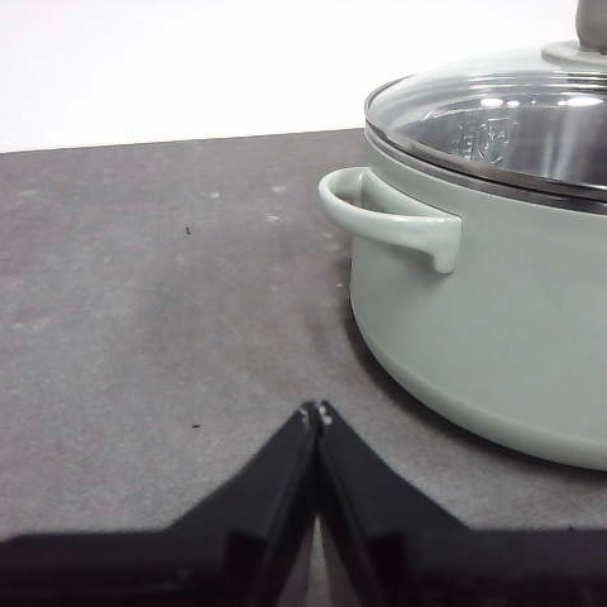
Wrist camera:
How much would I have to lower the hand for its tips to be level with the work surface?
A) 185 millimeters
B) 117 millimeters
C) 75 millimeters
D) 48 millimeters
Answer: B
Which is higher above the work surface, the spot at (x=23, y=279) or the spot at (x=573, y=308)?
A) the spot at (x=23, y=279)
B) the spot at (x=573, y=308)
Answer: B
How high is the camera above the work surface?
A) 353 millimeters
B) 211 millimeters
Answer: B
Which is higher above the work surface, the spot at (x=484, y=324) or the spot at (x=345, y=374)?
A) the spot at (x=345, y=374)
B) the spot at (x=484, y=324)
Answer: B
